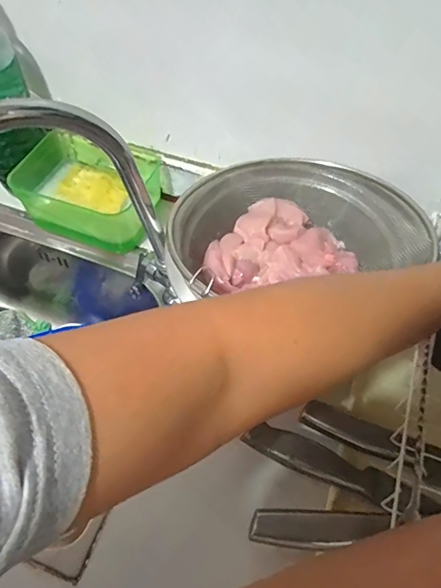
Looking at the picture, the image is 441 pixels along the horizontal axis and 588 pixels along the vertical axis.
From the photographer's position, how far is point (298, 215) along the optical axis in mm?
504

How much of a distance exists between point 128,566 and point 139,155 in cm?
46.4

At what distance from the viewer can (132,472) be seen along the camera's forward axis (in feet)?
0.542

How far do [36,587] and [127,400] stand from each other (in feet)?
0.995

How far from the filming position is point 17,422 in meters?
0.135

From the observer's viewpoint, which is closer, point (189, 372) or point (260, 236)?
point (189, 372)

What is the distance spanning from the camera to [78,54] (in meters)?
0.530

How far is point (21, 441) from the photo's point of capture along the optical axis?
0.441ft

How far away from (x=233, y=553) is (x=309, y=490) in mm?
87

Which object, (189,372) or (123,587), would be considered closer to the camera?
(189,372)

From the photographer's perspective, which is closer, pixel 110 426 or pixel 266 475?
pixel 110 426

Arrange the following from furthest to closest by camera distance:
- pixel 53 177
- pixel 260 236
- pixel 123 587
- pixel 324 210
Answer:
1. pixel 53 177
2. pixel 324 210
3. pixel 260 236
4. pixel 123 587

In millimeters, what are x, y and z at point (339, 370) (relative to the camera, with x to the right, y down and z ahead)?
(66, 42, 244)

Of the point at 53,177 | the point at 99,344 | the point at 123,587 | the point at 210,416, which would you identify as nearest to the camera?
the point at 99,344

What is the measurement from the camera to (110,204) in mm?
579

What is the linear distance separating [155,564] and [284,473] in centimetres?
13.9

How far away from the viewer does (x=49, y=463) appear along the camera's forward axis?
0.453ft

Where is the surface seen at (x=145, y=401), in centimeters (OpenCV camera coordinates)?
(-2.8, 4.1, 16.9)

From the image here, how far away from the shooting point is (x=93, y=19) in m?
0.510

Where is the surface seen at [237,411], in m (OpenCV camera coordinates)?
(0.008, 0.057, 0.216)

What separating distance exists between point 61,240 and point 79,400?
1.636 feet

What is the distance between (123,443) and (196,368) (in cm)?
4.5

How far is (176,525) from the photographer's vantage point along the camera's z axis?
1.324ft
